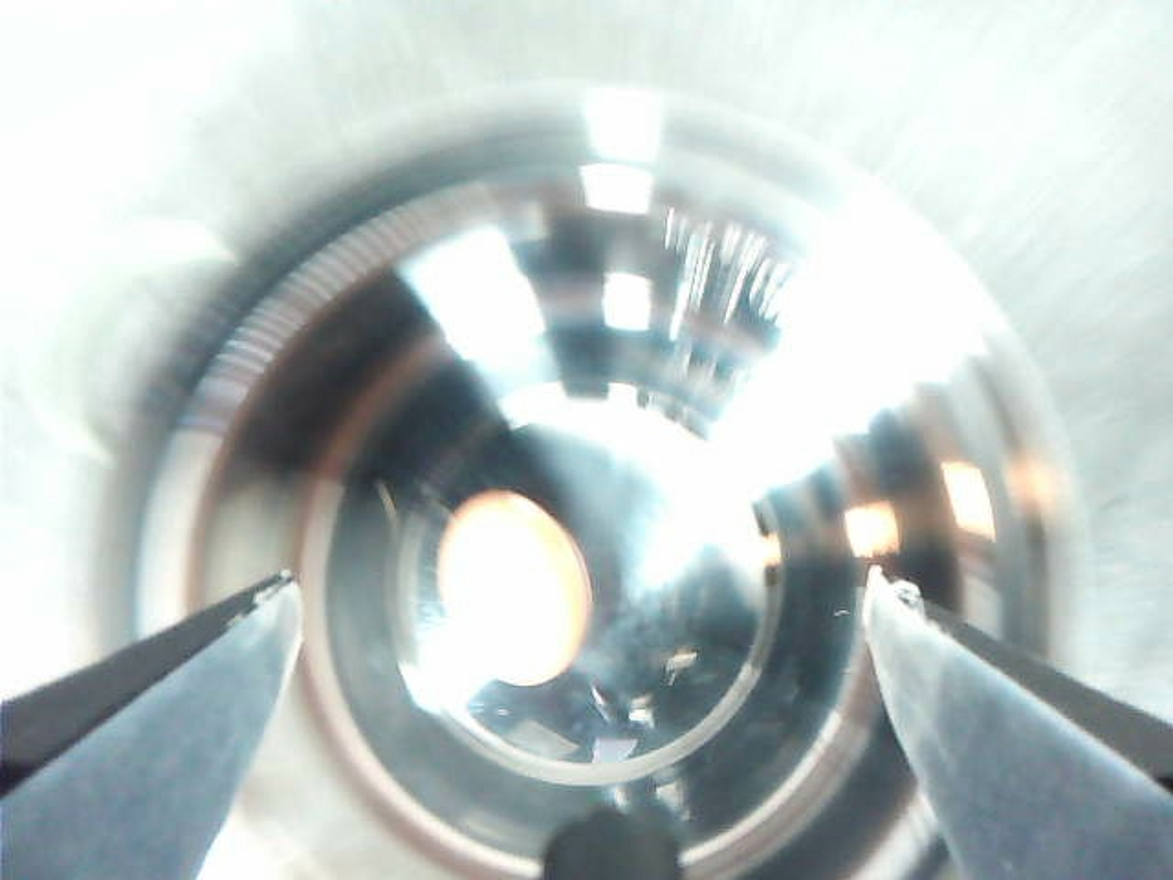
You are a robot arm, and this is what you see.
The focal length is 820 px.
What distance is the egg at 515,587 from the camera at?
Seen from the camera, the egg at 515,587 lies at a depth of 30.0 cm.
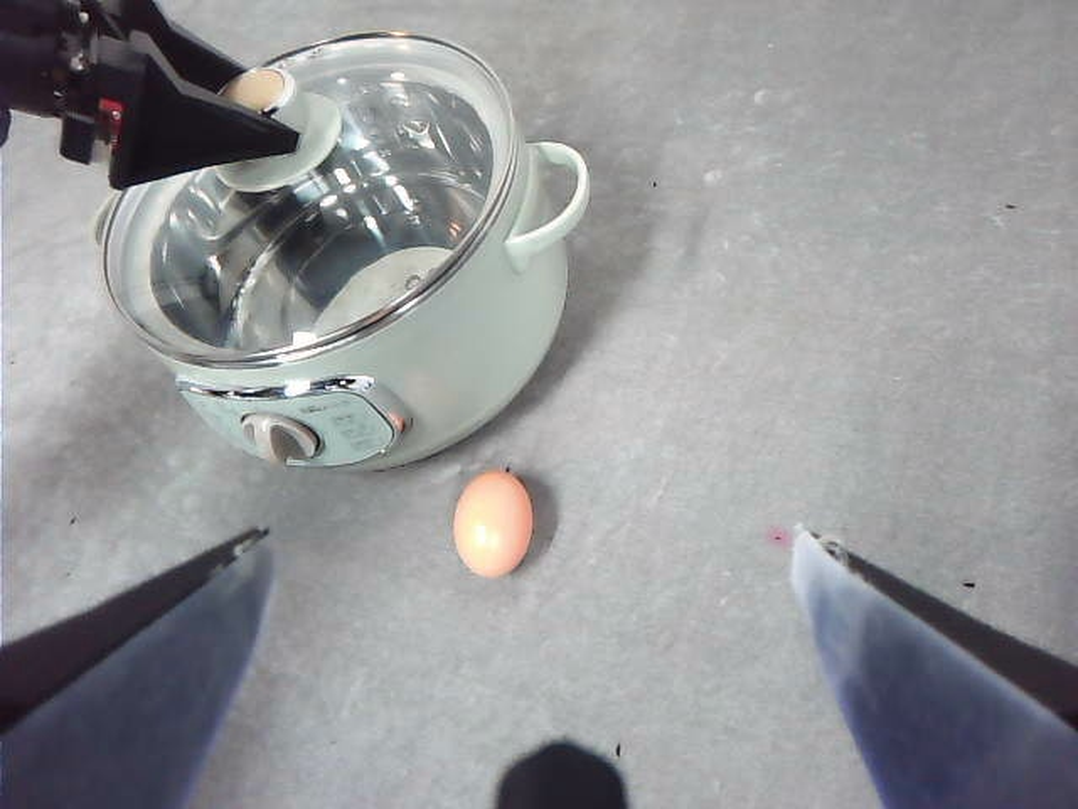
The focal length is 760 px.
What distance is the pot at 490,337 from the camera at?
Seen from the camera, the pot at 490,337 lies at a depth of 40.2 cm.
